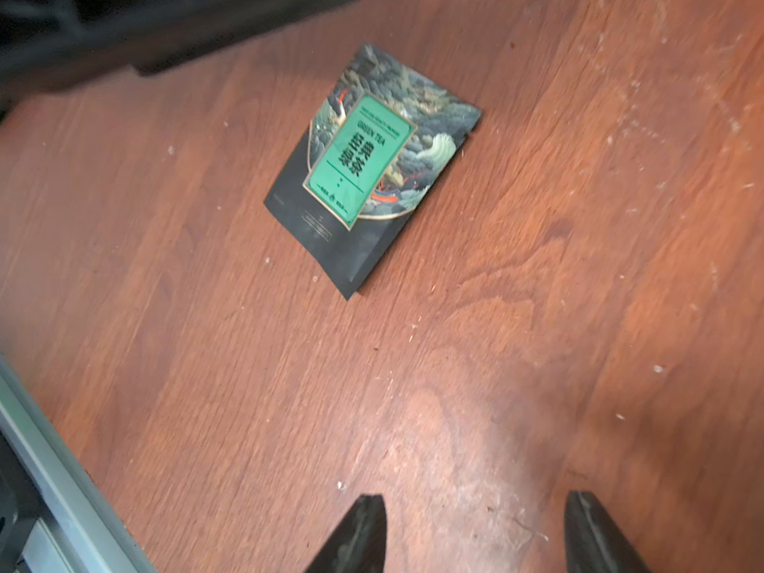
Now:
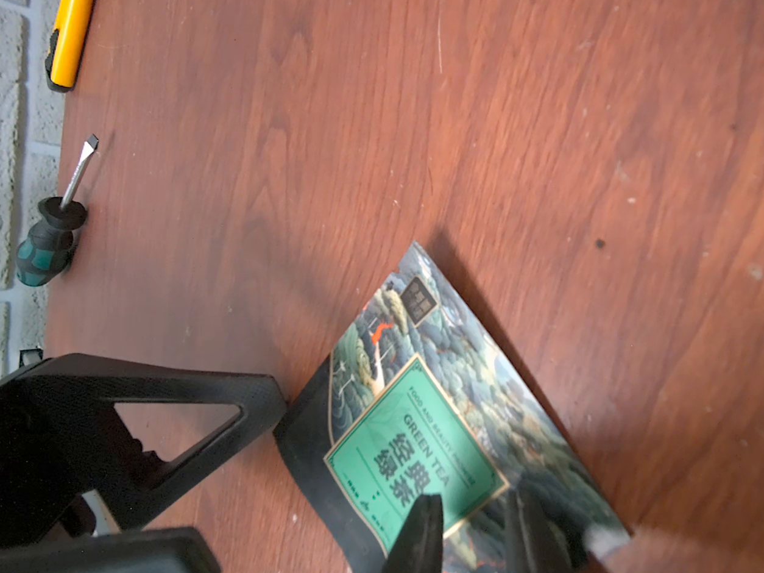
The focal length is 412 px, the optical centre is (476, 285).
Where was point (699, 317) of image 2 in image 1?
[553, 68]
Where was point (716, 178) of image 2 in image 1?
[566, 7]
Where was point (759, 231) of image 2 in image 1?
[581, 28]
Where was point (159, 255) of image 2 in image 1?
[142, 89]
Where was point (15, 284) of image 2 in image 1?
out of view
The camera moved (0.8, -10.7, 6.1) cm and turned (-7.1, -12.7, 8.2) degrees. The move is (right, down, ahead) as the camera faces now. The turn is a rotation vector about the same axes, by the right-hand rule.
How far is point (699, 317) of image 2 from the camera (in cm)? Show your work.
Match in image 1: (553, 68)
Lens distortion: small, but non-square pixels can throw off triangulation
Estimated depth ≈ 7.7 cm
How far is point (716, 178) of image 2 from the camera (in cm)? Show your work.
Match in image 1: (566, 7)
Lens distortion: small, but non-square pixels can throw off triangulation
Estimated depth ≈ 7.5 cm
